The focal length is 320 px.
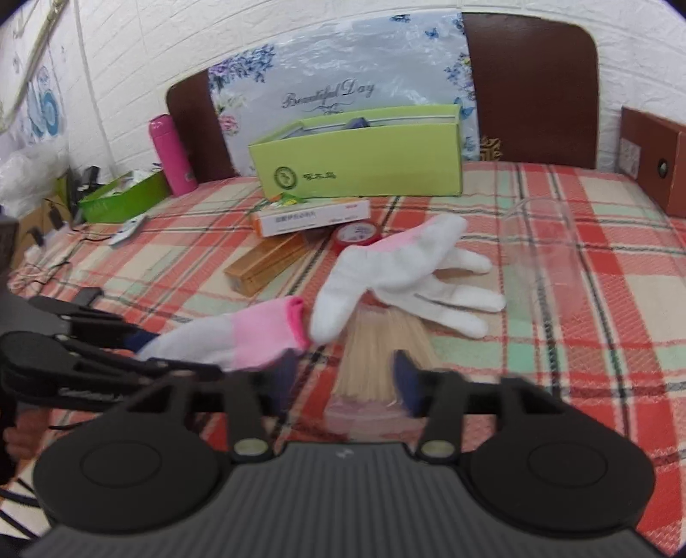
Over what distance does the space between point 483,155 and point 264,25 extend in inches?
17.93

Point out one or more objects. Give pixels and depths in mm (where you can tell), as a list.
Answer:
- clear case [544, 261]
- pink bottle [169, 155]: 595 mm

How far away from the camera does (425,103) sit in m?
0.430

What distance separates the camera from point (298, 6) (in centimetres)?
39.9

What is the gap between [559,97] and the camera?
0.339 metres

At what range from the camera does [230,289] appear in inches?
11.68

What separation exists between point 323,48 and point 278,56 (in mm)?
87

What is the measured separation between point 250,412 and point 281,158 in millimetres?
385

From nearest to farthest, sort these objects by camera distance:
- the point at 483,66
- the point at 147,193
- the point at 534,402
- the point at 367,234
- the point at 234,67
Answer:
the point at 534,402
the point at 367,234
the point at 483,66
the point at 234,67
the point at 147,193

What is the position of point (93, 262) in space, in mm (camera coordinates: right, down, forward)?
(-451, -28, 446)

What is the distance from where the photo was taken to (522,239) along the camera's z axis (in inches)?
10.66

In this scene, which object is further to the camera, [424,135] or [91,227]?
[91,227]

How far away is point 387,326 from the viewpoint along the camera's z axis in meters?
0.205

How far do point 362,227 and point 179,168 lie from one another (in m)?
0.537

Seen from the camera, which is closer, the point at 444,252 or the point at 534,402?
the point at 534,402

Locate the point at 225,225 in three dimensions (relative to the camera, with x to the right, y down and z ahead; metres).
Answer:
(-0.165, -0.074, 0.424)

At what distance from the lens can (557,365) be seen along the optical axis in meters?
0.162

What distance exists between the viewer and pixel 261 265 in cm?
28.2
